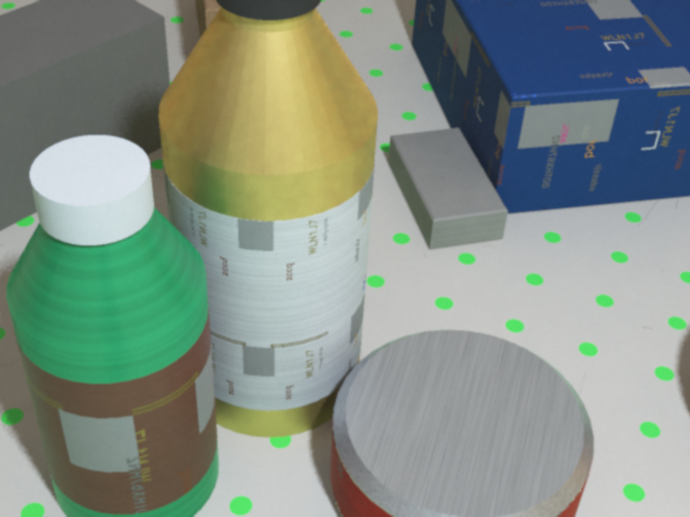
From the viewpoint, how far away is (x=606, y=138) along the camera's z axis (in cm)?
44.4

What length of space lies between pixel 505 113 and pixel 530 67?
2.5 centimetres

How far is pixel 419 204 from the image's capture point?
447 millimetres

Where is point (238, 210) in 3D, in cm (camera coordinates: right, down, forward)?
(-3.1, -1.4, 29.6)

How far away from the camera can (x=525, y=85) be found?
426 mm

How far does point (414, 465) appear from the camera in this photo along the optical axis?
0.315 m

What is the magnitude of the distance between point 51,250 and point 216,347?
0.084 metres

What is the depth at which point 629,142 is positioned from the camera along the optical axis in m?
0.448

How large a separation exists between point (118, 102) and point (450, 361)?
202 mm

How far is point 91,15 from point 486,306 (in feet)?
0.692

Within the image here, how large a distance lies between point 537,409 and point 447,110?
0.219 metres

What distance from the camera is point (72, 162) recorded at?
0.268 meters

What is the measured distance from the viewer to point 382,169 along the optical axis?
0.484 metres

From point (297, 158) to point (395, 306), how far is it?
0.466ft

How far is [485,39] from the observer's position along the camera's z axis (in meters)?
0.453

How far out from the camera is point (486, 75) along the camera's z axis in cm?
44.9

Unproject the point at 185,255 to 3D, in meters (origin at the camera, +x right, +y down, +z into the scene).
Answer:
(-0.044, -0.001, 0.287)

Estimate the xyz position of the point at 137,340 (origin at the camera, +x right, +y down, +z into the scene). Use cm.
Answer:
(-5.5, 2.2, 27.4)
